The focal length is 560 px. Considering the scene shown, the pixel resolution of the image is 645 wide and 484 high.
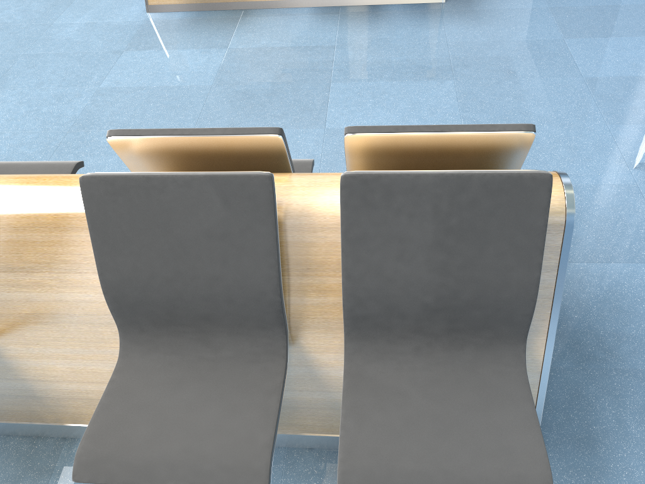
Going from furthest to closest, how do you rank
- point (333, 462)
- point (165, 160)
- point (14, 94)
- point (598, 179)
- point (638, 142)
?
point (14, 94)
point (638, 142)
point (598, 179)
point (333, 462)
point (165, 160)

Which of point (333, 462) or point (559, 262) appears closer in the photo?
point (559, 262)

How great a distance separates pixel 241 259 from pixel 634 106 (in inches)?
102

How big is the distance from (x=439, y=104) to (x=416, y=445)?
224 centimetres

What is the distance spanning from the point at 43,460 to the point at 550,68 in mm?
3255

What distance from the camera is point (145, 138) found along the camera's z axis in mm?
1515

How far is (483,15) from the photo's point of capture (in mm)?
3921

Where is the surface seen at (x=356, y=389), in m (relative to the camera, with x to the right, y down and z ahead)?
(0.09, 0.39, 1.49)

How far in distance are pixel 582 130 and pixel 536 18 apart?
1.35 metres

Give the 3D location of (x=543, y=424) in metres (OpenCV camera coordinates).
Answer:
(0.71, 0.58, 1.79)

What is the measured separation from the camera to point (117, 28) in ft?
13.7

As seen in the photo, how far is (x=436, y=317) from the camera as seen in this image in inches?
58.0

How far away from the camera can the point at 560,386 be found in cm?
188

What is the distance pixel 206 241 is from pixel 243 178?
201 millimetres

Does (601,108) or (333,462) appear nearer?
(333,462)

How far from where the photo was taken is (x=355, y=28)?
3908 millimetres

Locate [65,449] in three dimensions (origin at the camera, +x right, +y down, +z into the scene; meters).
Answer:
(-0.84, 0.68, 1.83)

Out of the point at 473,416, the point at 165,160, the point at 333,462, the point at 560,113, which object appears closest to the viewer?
the point at 473,416

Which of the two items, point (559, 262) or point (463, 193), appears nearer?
point (463, 193)

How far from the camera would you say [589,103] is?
10.0 feet

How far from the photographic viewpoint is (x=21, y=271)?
1596mm

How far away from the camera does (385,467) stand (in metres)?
1.31

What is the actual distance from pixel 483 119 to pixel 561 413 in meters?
1.72
